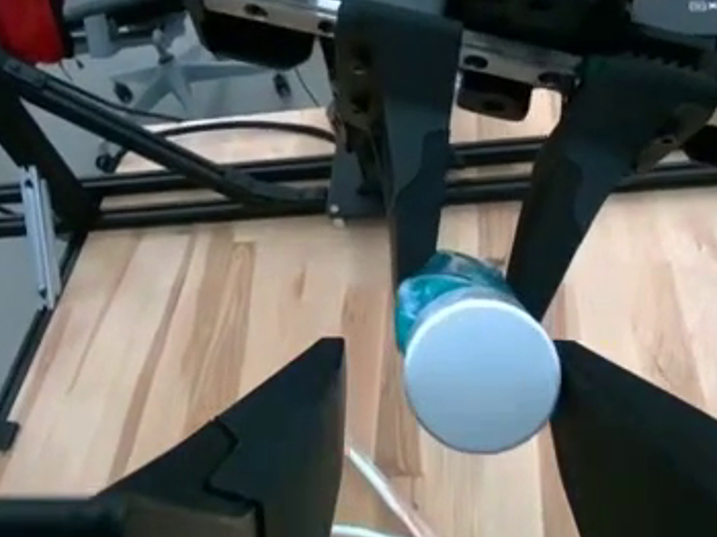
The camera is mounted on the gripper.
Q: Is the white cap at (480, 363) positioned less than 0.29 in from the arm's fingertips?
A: no
